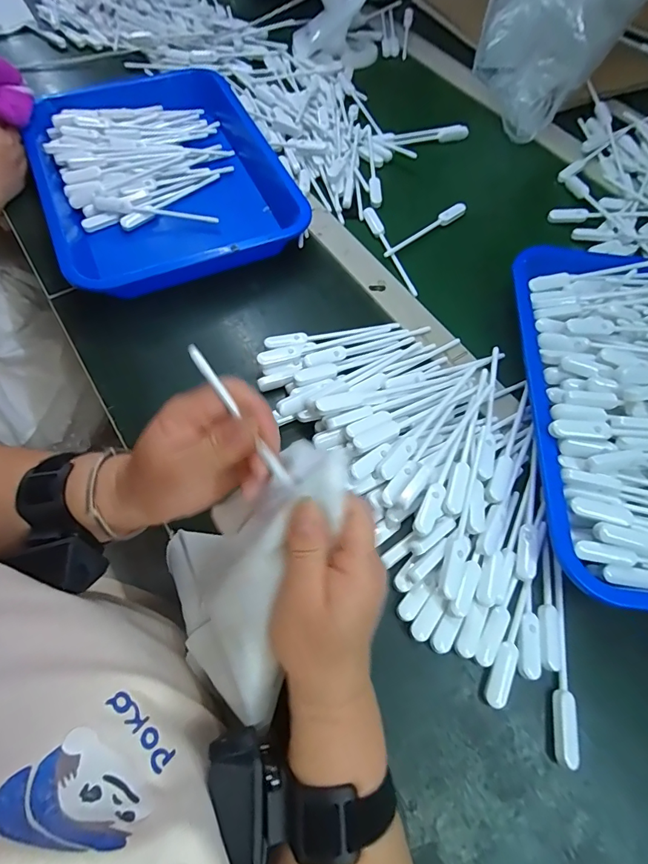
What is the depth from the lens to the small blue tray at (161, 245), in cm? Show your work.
Opposite edges: (59, 269), (304, 196)
Actual size across the line of sight ≈ 30.7 cm
Apparent size = √((304 - 59)² + (269 - 196)²) = 256 px
Focal length ≈ 430 px
Depth = focal length × actual size / apparent size = 430 × 30.7 / 256 = 51.6 cm
